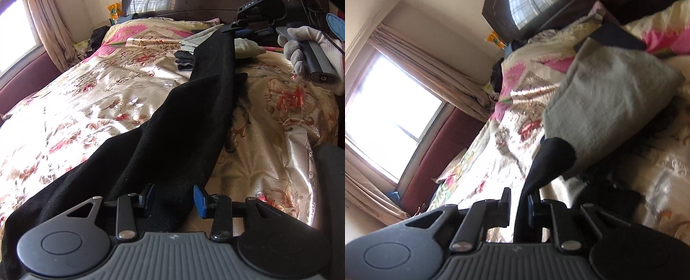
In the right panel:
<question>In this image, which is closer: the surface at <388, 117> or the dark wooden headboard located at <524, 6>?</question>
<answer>the dark wooden headboard located at <524, 6></answer>
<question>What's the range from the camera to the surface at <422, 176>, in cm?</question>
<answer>208cm</answer>
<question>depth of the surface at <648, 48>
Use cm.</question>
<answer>27cm</answer>
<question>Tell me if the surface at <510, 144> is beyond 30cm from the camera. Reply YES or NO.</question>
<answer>YES</answer>
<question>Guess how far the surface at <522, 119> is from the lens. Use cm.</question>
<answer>66cm</answer>
